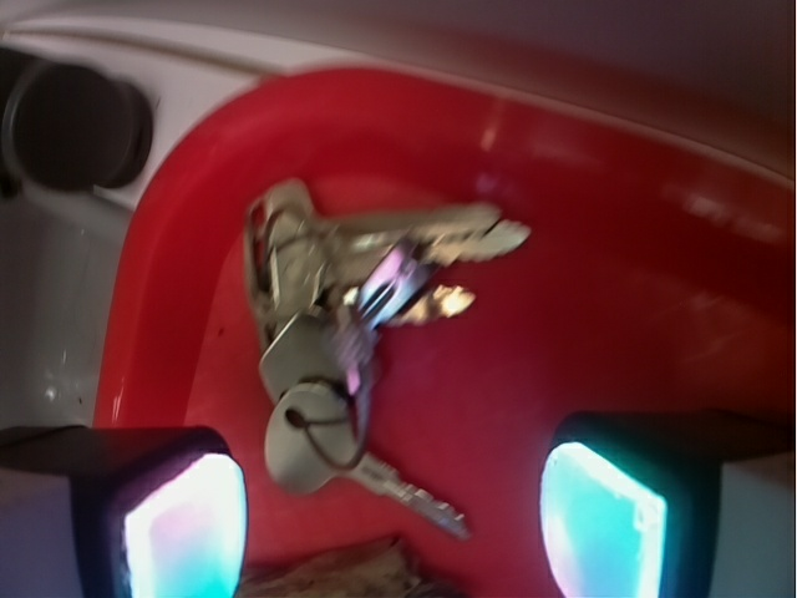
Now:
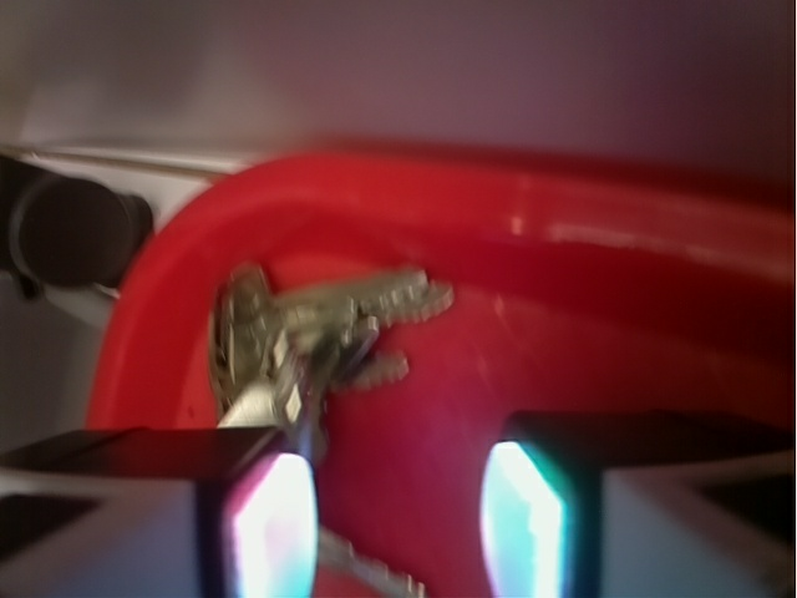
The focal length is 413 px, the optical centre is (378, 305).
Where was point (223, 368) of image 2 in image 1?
[267, 294]
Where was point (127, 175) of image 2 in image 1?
[118, 56]
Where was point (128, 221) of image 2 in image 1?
[128, 116]
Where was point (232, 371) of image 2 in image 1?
[276, 299]
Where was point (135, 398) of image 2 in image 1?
[160, 320]
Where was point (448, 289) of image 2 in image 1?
[526, 233]
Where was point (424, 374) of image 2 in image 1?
[486, 315]
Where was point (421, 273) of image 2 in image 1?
[496, 212]
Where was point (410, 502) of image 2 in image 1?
[459, 433]
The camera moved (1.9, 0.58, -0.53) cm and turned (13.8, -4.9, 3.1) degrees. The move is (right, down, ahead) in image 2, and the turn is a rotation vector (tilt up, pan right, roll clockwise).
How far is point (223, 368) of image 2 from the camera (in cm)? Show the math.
In image 1: (267, 294)
Lens distortion: small
Corrected for the turn = (267, 294) rotated by (-13.8, 4.9, -3.1) degrees = (304, 399)
Parallax in x = 304 - 223 = 81 px
Pixels from centre = 304 - 378 = -74 px
Depth = (focal length * move right - pixels from centre * move ahead) / parallax = (413 * 1.9 - (-74) * (-0.53)) / 81 = (784.7 - 39.22) / 81 = 745.48 / 81 = 9.2 cm
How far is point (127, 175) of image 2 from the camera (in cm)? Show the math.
In image 1: (118, 56)
Lens distortion: too large to triangulate
Depth ≈ 14.4 cm
